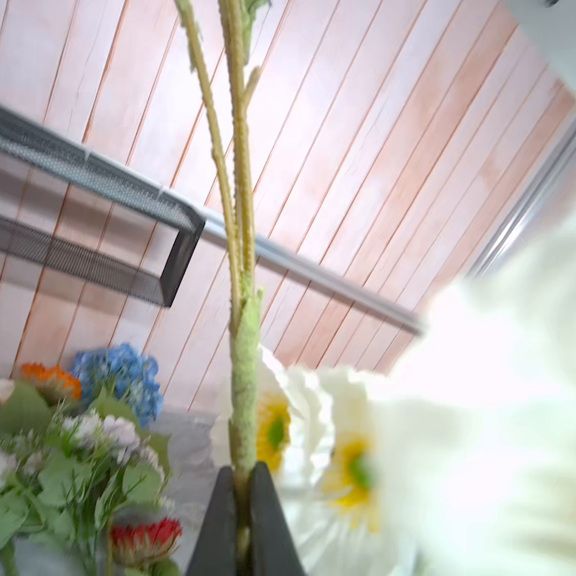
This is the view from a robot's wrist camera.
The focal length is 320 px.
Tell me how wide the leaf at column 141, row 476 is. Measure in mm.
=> 49 millimeters
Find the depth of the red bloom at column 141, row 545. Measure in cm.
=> 37.7 centimeters
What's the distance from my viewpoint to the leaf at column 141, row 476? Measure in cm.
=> 41.8 centimeters
